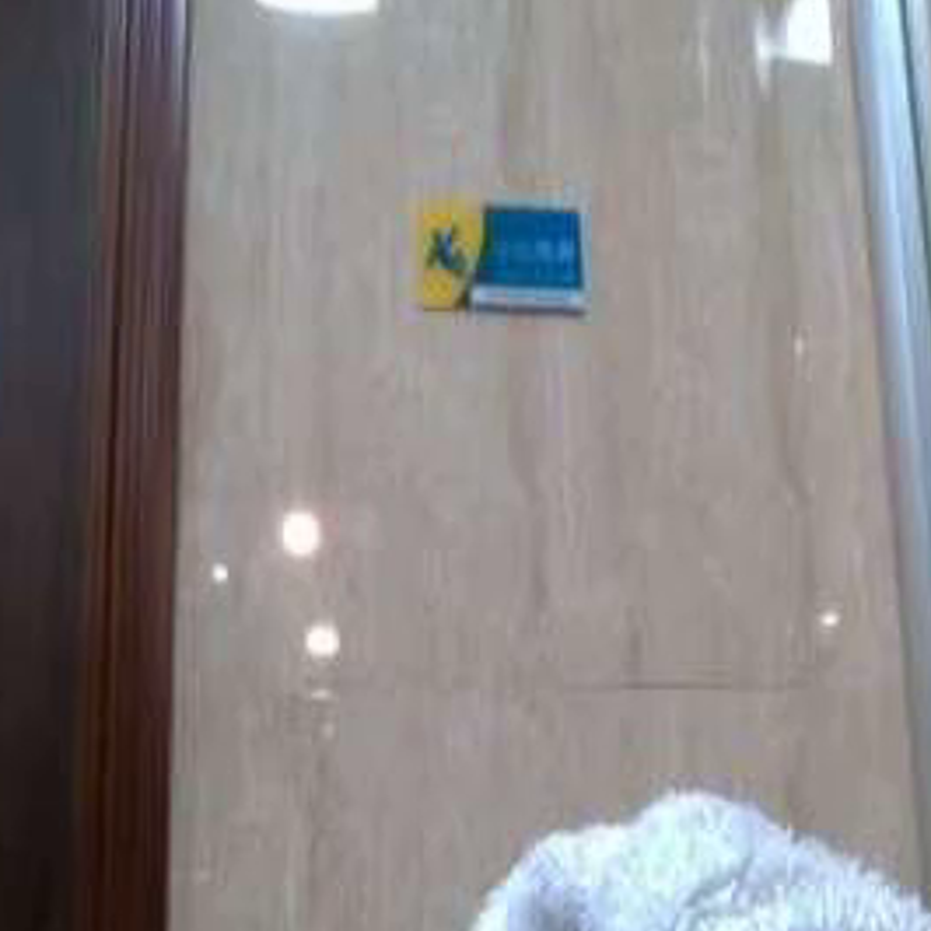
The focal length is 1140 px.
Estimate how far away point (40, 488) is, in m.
0.801
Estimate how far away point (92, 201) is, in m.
0.745
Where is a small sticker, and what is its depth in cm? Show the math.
Location: (498, 257)
Edges: (418, 255), (582, 255)
Apparent size = 582 - 418 = 164 px
Physical size: about 11.0 cm
Depth = focal length * physical size / apparent size = 1140 * 11.0 / 164 = 76.5 cm
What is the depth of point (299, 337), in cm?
73.4
